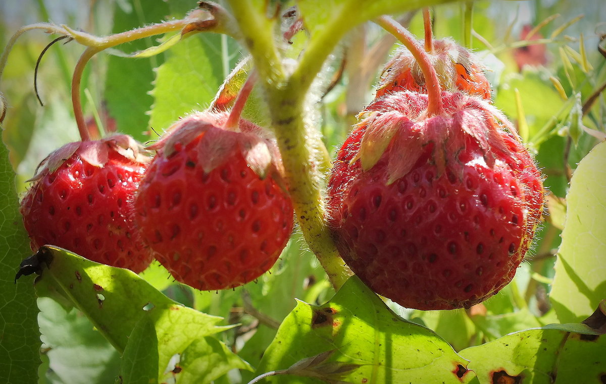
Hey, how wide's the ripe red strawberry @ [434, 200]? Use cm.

1.4 cm

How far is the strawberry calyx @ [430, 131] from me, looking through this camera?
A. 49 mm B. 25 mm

A. 49 mm

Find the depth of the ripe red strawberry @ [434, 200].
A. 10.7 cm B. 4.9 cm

B. 4.9 cm

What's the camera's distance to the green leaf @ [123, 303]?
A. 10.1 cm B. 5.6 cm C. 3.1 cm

B. 5.6 cm

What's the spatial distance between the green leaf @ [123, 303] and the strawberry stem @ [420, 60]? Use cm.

2.6 cm

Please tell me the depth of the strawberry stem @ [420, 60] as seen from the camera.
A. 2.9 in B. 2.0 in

B. 2.0 in

